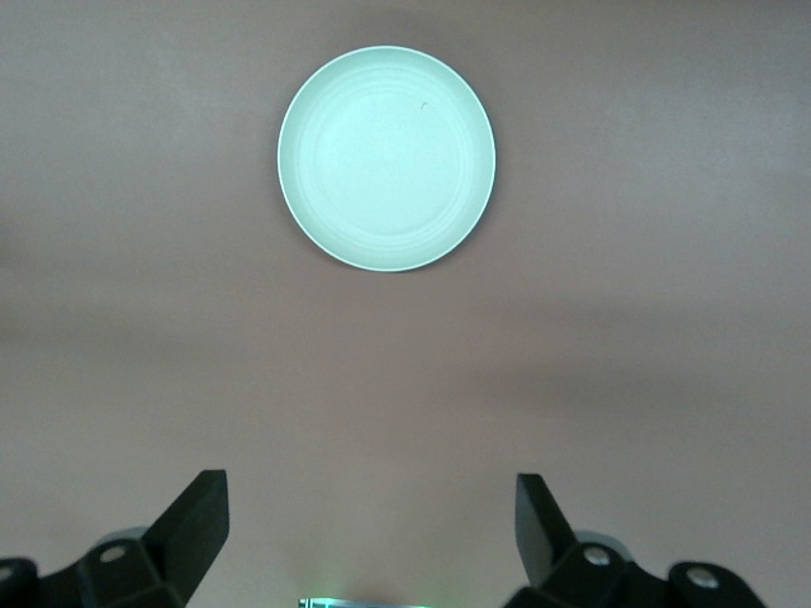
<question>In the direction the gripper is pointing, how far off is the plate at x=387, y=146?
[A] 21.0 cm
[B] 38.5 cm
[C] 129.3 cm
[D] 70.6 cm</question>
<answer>B</answer>
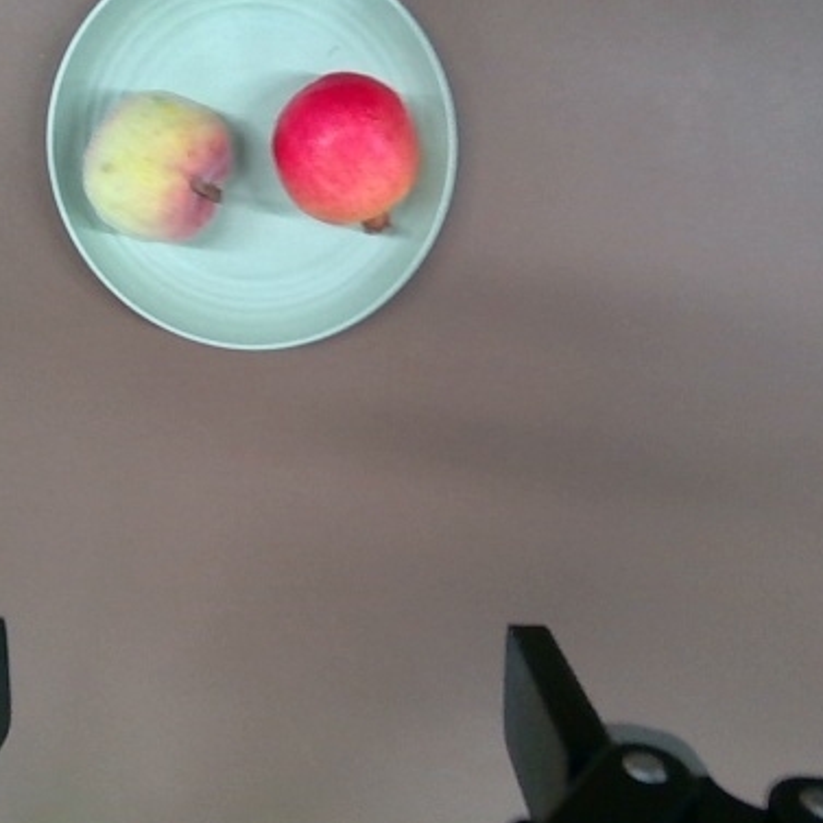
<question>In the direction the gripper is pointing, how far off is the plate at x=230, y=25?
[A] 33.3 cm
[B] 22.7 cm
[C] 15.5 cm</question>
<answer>A</answer>
